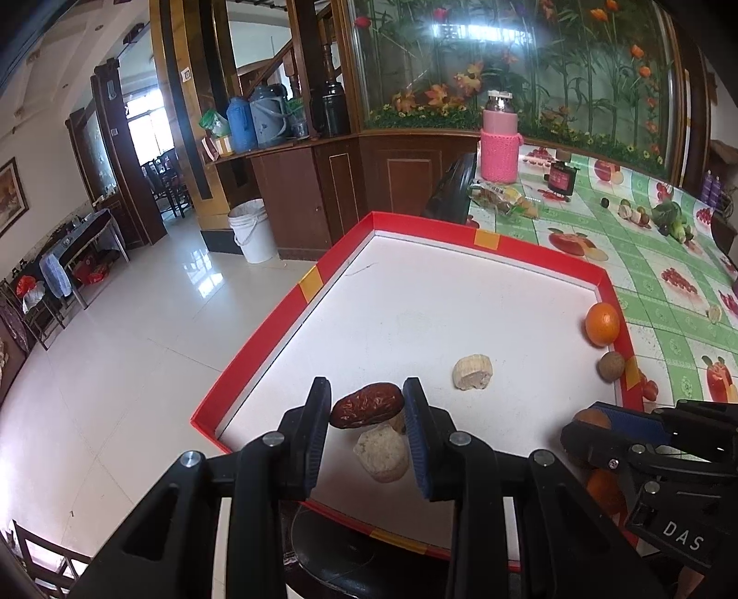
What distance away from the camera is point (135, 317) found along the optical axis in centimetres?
156.7

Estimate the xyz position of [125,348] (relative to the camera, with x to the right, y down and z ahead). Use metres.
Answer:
(-1.559, 0.237, 1.341)

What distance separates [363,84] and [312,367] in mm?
1479

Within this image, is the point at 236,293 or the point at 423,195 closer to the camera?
the point at 423,195

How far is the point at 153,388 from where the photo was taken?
109.8 centimetres

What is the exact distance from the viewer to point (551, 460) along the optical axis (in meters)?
0.061

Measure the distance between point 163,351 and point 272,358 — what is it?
1.545 meters

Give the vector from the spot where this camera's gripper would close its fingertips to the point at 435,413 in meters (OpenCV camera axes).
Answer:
(0.024, 0.001, -0.037)

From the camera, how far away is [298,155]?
48.81 inches

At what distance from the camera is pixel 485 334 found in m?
0.196

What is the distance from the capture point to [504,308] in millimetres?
215

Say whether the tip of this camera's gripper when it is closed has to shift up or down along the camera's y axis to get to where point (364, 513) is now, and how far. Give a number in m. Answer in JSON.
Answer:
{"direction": "down", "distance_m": 0.068}

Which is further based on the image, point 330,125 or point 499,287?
point 330,125

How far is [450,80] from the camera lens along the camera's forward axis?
3.074ft

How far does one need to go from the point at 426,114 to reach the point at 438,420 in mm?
1433

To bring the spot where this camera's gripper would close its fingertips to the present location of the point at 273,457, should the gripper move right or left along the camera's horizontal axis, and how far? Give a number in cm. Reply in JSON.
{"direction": "left", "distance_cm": 2.6}

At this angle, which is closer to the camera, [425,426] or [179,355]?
[425,426]

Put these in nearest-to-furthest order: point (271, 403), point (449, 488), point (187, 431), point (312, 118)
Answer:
point (449, 488) < point (271, 403) < point (187, 431) < point (312, 118)

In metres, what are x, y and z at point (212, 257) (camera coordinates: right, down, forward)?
(-1.218, -0.428, 1.989)

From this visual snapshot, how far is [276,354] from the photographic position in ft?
0.628

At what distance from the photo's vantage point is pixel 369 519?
115 millimetres

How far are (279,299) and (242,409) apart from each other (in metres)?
1.389

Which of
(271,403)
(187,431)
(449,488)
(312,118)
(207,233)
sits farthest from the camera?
(207,233)

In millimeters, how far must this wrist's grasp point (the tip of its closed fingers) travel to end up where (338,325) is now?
86

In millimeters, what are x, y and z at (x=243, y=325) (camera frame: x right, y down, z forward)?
(-631, 75, 1369)

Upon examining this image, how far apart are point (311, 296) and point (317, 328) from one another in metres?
0.027

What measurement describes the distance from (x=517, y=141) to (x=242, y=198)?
1.859 metres
